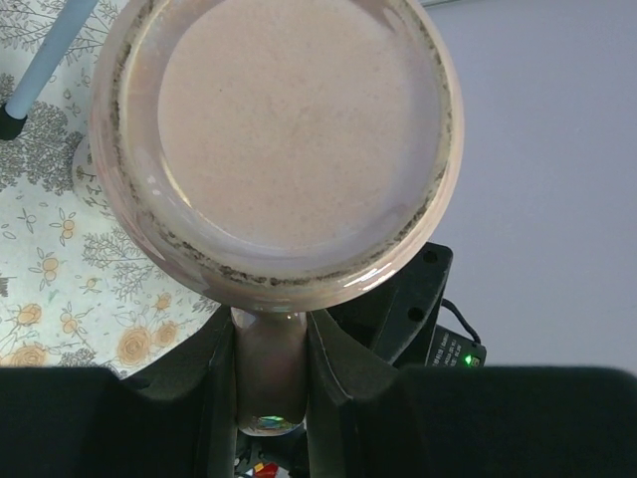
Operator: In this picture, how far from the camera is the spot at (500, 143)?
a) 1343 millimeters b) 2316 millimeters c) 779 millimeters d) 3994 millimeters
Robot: c
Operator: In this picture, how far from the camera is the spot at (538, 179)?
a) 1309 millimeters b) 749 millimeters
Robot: b
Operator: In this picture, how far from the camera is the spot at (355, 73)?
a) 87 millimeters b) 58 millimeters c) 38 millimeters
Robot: a
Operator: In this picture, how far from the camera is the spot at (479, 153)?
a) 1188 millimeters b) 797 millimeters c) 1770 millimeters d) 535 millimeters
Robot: b
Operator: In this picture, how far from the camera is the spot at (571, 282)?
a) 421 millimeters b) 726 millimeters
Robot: b
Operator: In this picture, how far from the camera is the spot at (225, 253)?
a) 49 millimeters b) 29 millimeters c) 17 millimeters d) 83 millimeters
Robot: d
